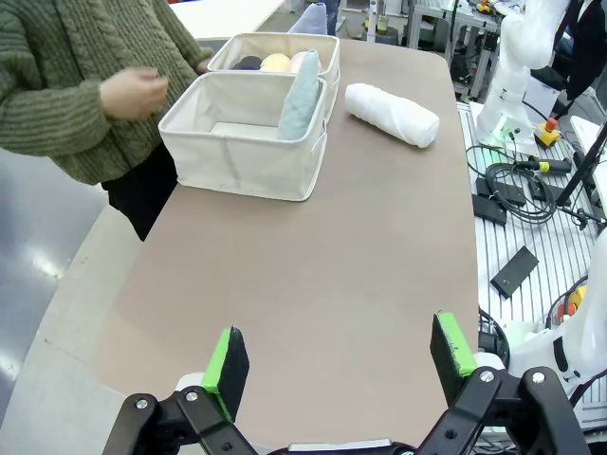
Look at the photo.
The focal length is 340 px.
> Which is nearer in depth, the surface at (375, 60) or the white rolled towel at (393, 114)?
the white rolled towel at (393, 114)
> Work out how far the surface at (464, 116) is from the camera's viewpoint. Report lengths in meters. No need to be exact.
1.05 m
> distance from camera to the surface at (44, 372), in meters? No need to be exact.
1.22 m
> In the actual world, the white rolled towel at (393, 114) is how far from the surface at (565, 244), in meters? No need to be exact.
0.59 m
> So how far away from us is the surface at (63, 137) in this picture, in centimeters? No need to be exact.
45 cm
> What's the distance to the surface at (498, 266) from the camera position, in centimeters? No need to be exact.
72 cm
